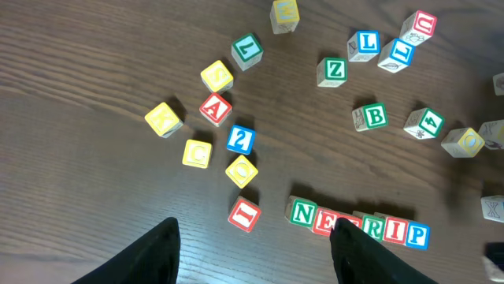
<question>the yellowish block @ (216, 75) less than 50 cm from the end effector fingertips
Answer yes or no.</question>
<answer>yes</answer>
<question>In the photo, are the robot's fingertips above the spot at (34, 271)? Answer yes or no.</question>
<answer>yes</answer>
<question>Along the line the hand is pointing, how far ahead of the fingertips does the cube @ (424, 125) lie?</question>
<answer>~24.0 cm</answer>
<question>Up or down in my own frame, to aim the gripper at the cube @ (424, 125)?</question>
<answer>down</answer>
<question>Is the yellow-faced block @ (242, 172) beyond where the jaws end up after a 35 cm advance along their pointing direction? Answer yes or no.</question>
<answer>no</answer>
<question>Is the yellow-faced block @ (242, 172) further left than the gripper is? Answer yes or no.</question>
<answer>yes</answer>
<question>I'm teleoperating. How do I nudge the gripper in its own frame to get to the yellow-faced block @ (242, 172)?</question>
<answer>1.4 cm left, 9.5 cm down, 18.9 cm forward</answer>
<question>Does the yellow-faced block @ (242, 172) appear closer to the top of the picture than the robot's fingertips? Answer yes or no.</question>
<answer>yes</answer>
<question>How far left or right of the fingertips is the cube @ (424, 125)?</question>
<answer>22.4 cm right</answer>
